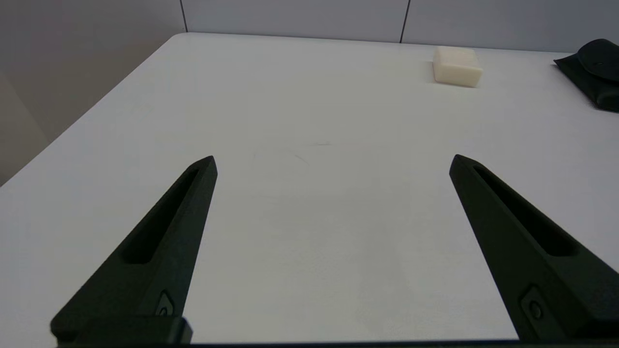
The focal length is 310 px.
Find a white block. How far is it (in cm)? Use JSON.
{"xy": [458, 70], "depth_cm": 44.0}
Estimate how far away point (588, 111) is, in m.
0.409
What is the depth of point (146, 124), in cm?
34.9
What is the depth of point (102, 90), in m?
0.674
